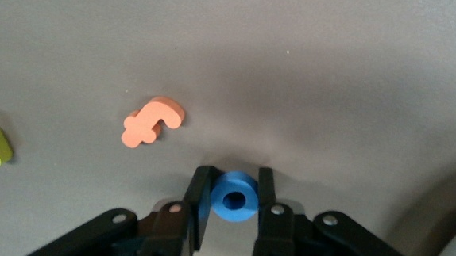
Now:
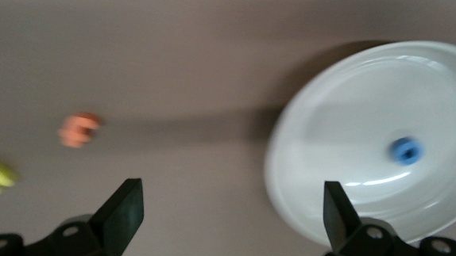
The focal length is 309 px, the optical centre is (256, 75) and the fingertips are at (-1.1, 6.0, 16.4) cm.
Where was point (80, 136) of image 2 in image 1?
[147, 133]
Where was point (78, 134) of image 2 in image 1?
[148, 129]
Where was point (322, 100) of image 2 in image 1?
out of view
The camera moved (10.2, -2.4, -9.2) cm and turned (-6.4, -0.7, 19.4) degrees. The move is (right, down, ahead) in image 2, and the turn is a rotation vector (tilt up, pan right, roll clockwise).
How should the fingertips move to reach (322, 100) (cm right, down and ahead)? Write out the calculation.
In image 1: out of view, so can't triangulate
Depth ≈ 24.2 cm
Right of the camera = (x − centre x) × depth / focal length = (322 − 256) × 24.2 / 309 = 5.2 cm
Down from the camera = (y − centre y) × depth / focal length = (100 − 75) × 24.2 / 309 = 2.0 cm
Offset = (right, down, depth) − fingertips = (5.2, 2.0, 24.2) − (-1.1, 6.0, 16.4) = (6.3, -4.0, 7.8) cm
Would the fingertips close on that exact spot? no
